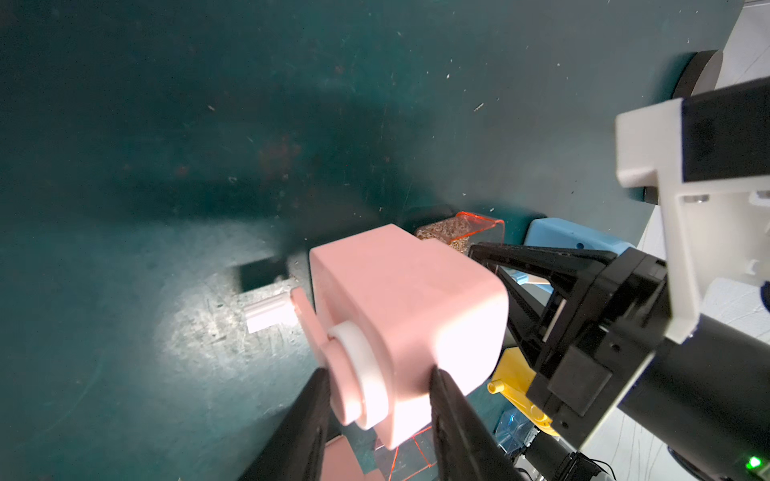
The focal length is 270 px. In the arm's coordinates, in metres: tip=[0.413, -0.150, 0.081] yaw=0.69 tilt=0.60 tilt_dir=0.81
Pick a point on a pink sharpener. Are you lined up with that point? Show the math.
Pink sharpener: pixel (410, 311)
Going straight down, the gripper lands at: (382, 387)
Offset right in the picture ~ 0.009 m
Offset up in the picture ~ 0.029 m
Picture right, in the arm's axes = (cos(yaw), sin(yaw)) = (cos(0.69), sin(0.69)) = (0.771, 0.637)
Picture up, in the arm's axes = (-sin(yaw), cos(yaw)) = (-0.637, 0.771)
Move = offset right * picture right + offset up * picture up = 0.009 * (0.771, 0.637) + 0.029 * (-0.637, 0.771) = (-0.012, 0.028) m
Target = tip + move = (0.413, -0.150) + (-0.012, 0.028) = (0.401, -0.122) m
Length of the move = sqrt((-0.012)**2 + 0.028**2) = 0.030 m
Lined up (within 0.02 m)? 0.030 >= 0.02, so no
